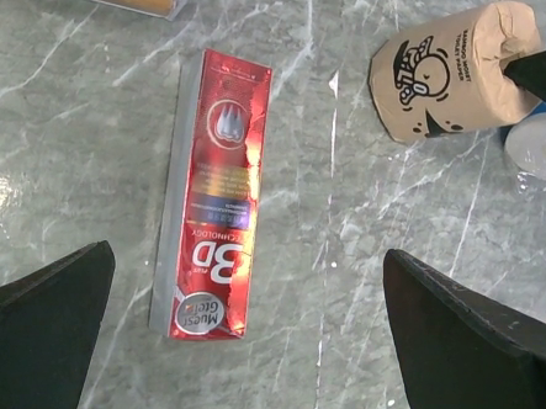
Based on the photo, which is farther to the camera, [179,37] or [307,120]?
[307,120]

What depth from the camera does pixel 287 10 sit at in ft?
1.368

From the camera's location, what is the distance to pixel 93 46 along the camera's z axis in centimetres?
32.9

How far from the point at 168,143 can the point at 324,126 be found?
0.480 ft

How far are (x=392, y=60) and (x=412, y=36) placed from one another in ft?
0.085

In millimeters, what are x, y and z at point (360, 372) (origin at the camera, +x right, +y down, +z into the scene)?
(77, 149, 428)

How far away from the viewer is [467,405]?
8.7 cm

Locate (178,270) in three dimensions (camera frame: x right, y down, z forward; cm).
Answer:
(-6.1, 4.2, 30.8)

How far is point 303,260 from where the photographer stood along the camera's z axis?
15.97 inches

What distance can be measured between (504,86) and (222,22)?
9.03 inches

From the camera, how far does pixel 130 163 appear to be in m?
0.336

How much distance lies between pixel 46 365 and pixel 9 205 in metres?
0.224

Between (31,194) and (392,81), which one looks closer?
(31,194)

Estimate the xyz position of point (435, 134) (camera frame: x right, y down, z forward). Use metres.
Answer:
(0.148, -0.063, 0.440)

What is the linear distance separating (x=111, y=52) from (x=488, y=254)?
433 millimetres

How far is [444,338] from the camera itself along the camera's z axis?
0.324 ft

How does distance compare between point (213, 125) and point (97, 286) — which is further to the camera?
point (213, 125)

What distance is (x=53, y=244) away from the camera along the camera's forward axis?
0.307 m

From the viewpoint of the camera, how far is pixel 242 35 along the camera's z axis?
0.391 meters

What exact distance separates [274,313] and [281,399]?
69mm

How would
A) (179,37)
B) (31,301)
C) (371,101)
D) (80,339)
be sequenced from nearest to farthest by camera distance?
(31,301) → (80,339) → (179,37) → (371,101)

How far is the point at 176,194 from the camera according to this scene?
32.5 cm

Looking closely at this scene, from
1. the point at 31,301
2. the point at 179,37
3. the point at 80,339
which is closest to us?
the point at 31,301
